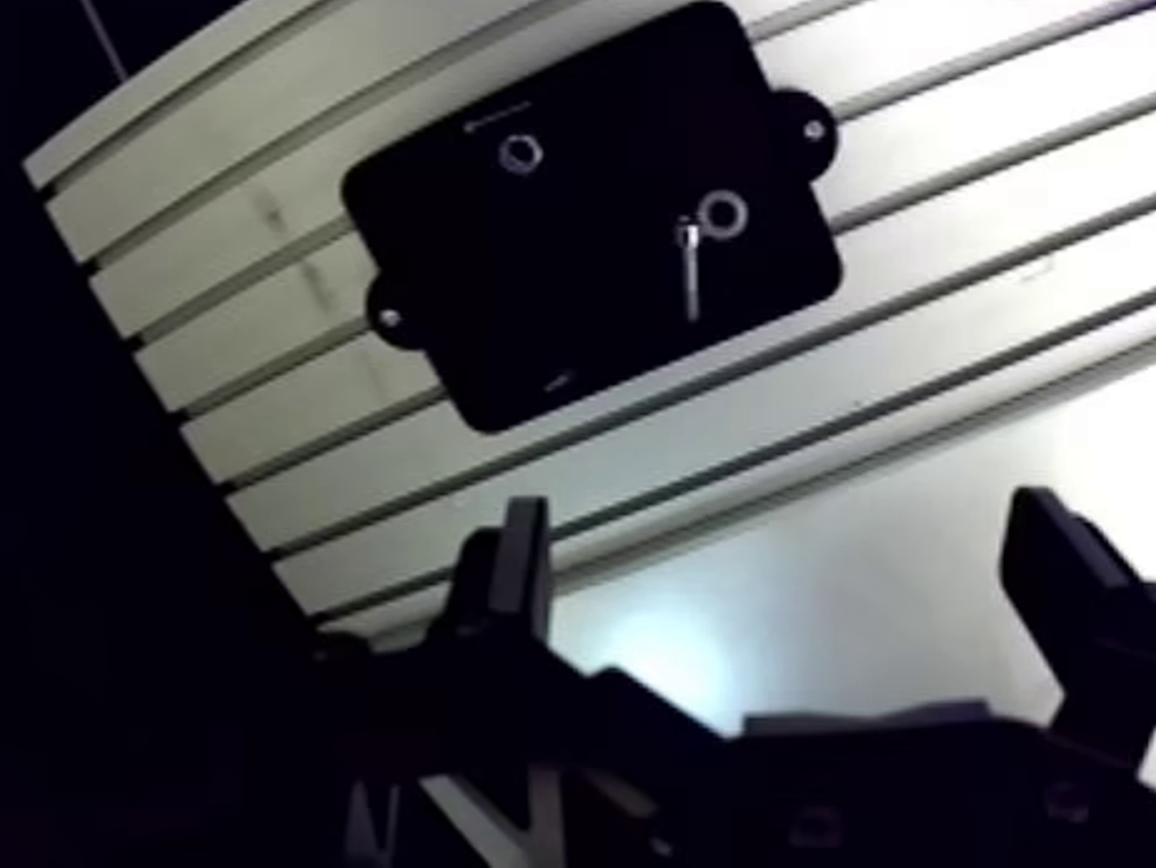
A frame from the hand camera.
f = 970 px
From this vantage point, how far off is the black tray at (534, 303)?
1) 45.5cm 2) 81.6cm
1
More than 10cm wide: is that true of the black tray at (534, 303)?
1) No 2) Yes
2
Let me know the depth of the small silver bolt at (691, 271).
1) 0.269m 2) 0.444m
2
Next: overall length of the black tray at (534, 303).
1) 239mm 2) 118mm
1
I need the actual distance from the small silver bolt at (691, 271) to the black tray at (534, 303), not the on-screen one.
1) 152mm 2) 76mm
2
